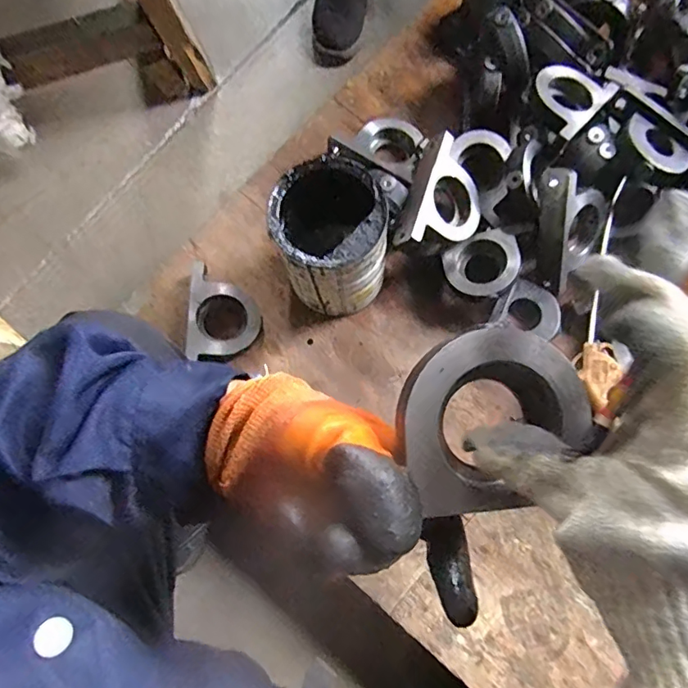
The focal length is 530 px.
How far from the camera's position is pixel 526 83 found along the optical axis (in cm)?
68.8

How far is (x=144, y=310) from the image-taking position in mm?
733

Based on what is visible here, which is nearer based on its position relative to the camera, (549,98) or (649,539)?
(649,539)

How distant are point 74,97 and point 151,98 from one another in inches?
4.50

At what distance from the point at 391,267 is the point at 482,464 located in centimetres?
50.4

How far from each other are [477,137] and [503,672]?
653 mm

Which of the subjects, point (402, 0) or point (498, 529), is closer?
point (498, 529)

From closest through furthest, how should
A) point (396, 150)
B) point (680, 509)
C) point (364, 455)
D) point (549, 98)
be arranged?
point (680, 509) < point (364, 455) < point (549, 98) < point (396, 150)

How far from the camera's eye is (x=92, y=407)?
26.5 cm

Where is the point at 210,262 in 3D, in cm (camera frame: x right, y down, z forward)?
(-17.7, -10.5, 73.2)

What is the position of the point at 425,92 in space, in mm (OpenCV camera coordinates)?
(122, -365, 801)

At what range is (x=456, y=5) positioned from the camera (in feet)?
2.704

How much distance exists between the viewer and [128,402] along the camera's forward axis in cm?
26.8

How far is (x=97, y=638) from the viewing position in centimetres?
21.3

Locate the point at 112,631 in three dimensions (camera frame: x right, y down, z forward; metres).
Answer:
(-0.097, 0.121, 0.219)

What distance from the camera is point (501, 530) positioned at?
2.018ft

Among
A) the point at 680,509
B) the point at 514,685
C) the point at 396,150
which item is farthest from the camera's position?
the point at 396,150

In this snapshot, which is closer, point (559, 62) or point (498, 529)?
point (498, 529)

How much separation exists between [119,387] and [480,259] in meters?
0.493

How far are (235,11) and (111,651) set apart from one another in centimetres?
118.9

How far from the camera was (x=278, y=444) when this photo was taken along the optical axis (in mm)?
250

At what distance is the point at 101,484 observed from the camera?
10.34 inches

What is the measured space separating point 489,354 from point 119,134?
0.862m
